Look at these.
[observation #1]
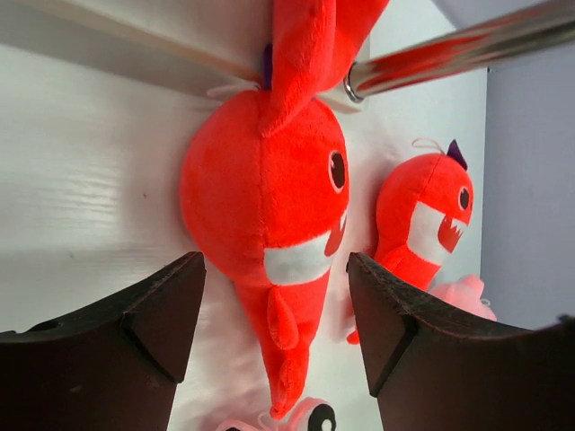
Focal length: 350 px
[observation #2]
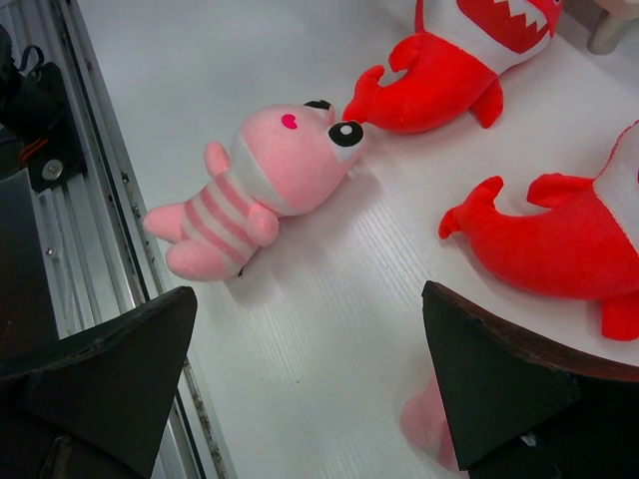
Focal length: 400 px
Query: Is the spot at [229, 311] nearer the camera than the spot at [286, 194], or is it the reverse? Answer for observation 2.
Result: the spot at [286, 194]
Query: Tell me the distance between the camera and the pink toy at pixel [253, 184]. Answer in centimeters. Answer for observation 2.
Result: 31 centimeters
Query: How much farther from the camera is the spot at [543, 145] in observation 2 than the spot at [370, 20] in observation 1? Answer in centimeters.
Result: 16 centimeters
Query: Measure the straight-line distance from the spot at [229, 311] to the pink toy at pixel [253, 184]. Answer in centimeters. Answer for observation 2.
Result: 12 centimeters
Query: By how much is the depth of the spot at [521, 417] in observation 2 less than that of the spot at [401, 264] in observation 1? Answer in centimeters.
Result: 28 centimeters
